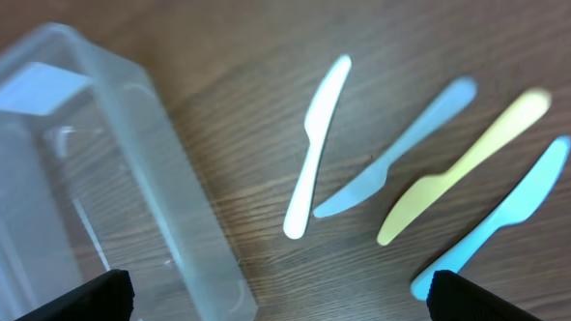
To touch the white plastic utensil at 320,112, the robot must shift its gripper 0.040 meters to the right, 0.001 meters up and 0.218 meters forward.
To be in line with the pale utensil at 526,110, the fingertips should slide 0.201 meters to the right.
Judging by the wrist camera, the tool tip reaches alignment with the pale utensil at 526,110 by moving up.
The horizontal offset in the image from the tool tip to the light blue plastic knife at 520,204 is 0.202 meters to the right.
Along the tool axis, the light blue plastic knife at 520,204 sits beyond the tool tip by 0.153 meters.
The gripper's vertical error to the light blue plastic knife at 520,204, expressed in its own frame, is 0.060 meters down.
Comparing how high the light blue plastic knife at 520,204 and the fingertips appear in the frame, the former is higher.
